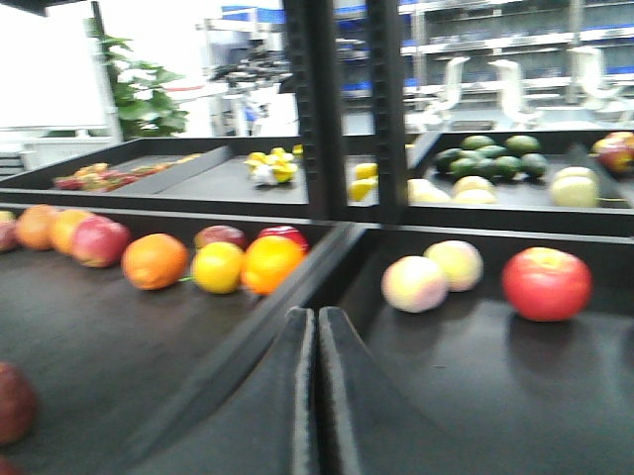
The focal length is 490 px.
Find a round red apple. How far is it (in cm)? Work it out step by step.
Position in the image: (221, 233)
Opposite edges: (194, 236), (246, 237)
Size in the image = √((246 − 194)² + (237 − 236)²) = 52 px
Actual size ≈ 9.1 cm
Distance from the camera = focal length × actual size / size in the image = 490 × 9.1 / 52 = 85.8 cm
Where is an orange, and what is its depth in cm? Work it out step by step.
Position in the image: (155, 259)
Opposite edges: (121, 261), (187, 261)
Size in the image = 187 − 121 = 66 px
Actual size ≈ 10.5 cm
Distance from the camera = focal length × actual size / size in the image = 490 × 10.5 / 66 = 78.0 cm
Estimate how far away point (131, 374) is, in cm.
60.5
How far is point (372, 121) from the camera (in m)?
0.792
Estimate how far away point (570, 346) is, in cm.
58.5
